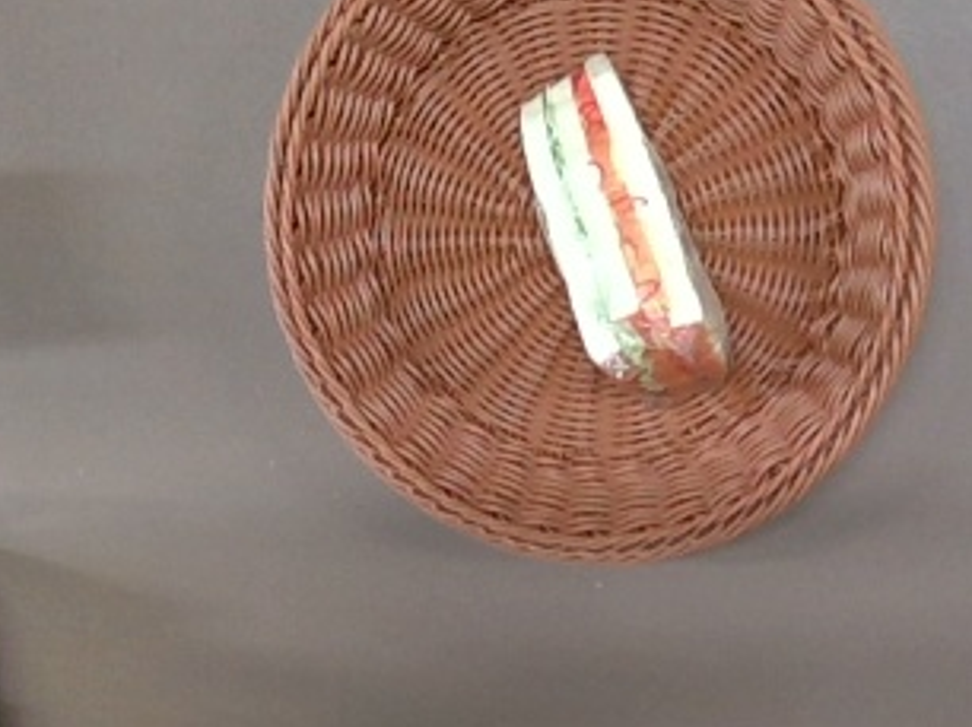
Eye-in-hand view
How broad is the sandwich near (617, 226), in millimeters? 53 millimeters
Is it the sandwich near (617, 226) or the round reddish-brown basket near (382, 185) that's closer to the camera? Closer: the sandwich
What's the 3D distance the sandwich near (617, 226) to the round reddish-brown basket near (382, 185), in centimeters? approx 14.7 centimeters
